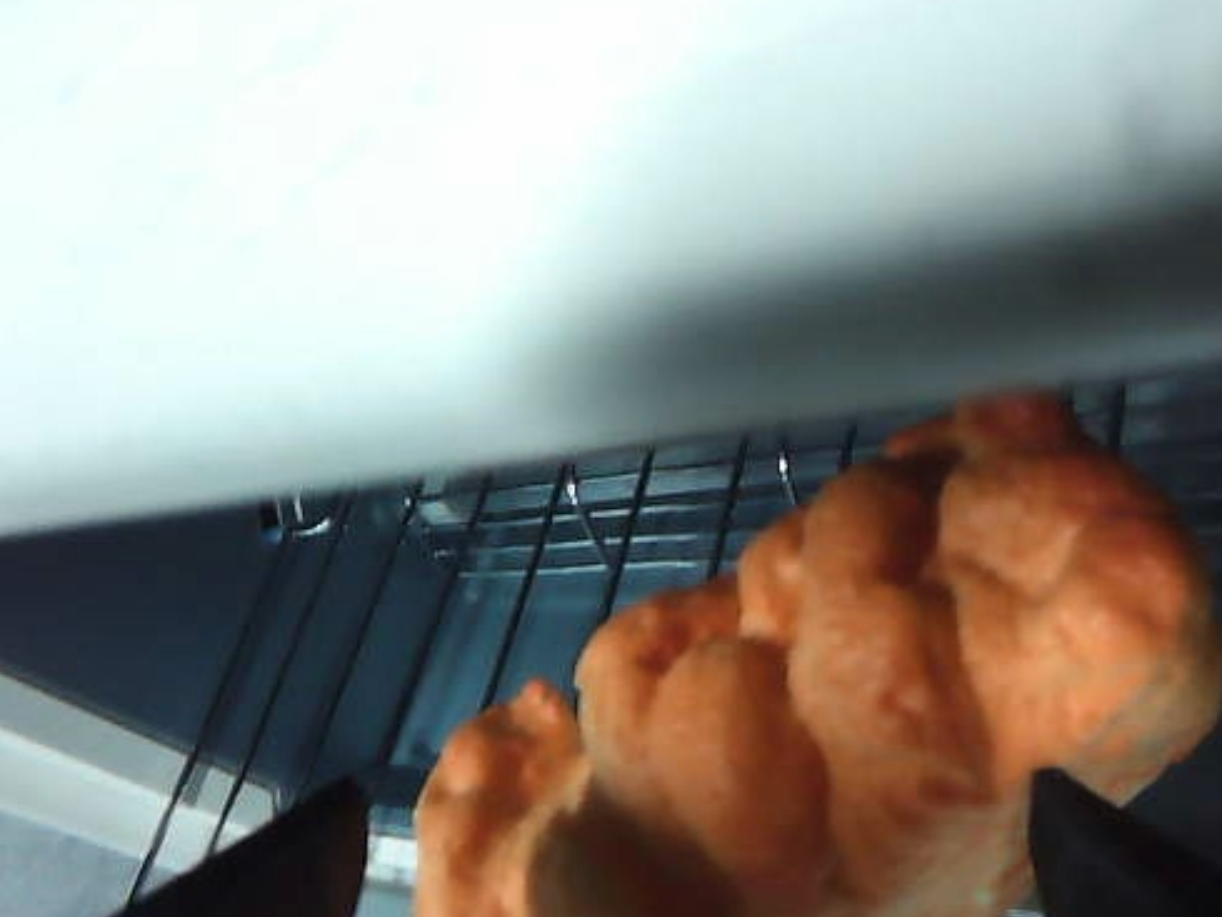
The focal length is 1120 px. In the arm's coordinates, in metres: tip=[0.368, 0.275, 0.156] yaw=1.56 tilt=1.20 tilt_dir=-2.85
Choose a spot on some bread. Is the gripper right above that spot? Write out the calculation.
Bread: at (828, 745)
Going straight down, the gripper lands at: (706, 811)
Offset right in the picture ≈ 0.015 m
Offset up in the picture ≈ 0.004 m
Picture right, in the arm's axes = (cos(yaw), sin(yaw)) = (cos(1.56), sin(1.56)) = (0.011, 1.000)
Picture up, in the arm's axes = (-sin(yaw), cos(yaw)) = (-1.000, 0.011)
Move = offset right · picture right + offset up · picture up = 0.015 · (0.011, 1.000) + 0.004 · (-1.000, 0.011) = (-0.004, 0.015) m
Target = tip + move = (0.368, 0.275) + (-0.004, 0.015) = (0.364, 0.290) m
Length of the move = √((-0.004)² + 0.015²) = 0.016 m
Lined up (within 0.02 m)? 0.016 < 0.02, so yes
